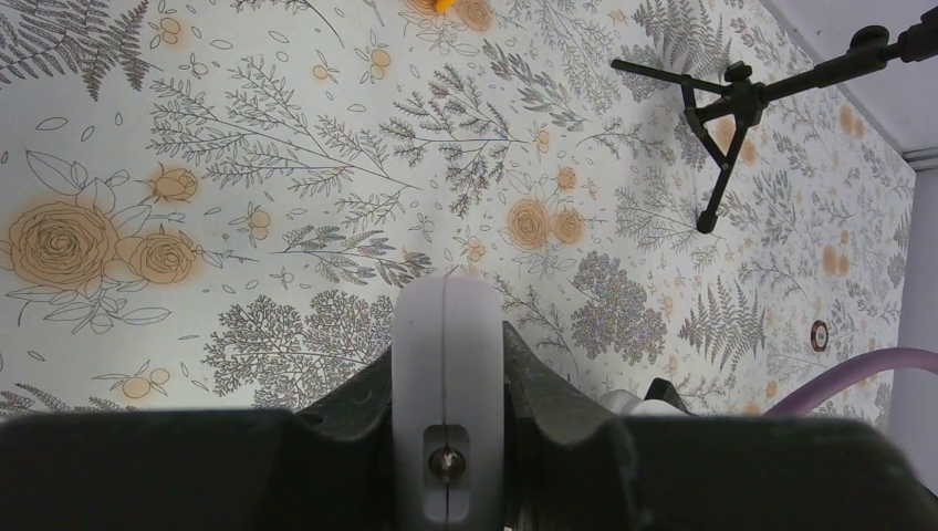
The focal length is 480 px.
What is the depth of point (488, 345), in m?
0.069
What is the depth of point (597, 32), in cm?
40.8
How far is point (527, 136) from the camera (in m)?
0.367
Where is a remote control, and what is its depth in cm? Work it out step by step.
Position in the image: (447, 321)
Edges: (392, 401), (503, 401)
Apparent span = 503 − 392 = 111 px
True span ≈ 1.6 cm
Distance = focal length × true span ÷ apparent span = 480 × 1.6 ÷ 111 = 6.9 cm
